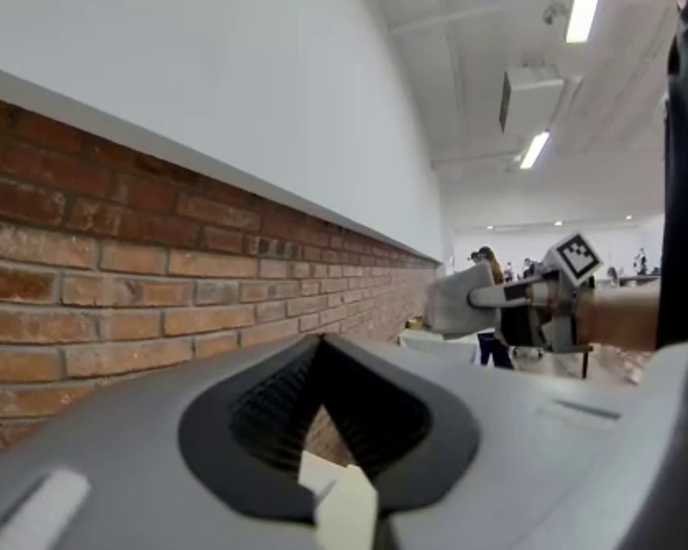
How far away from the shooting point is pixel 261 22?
12.68 inches

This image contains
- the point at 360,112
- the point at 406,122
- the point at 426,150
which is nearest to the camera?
the point at 360,112

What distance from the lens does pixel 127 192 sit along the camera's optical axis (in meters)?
0.304

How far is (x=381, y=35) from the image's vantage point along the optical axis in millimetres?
1153

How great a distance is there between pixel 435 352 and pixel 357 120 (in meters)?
1.750

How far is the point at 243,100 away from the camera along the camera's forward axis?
1.090 ft

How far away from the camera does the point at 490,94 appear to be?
2.209 m

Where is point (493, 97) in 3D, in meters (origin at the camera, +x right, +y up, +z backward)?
(1.872, 1.985, -2.261)

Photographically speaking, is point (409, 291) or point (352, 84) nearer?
point (352, 84)

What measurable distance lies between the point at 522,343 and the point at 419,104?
9.503 ft

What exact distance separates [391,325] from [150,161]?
5.719 ft

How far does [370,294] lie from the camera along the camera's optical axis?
1.387 meters

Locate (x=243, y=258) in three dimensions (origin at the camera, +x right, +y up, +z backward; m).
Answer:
(-0.241, 0.034, -0.567)

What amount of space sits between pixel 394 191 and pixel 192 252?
109.3cm

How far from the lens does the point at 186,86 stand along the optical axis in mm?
234

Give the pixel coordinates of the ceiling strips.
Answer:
[583,18]

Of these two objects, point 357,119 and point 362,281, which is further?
point 362,281

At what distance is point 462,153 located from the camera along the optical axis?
3.386 m
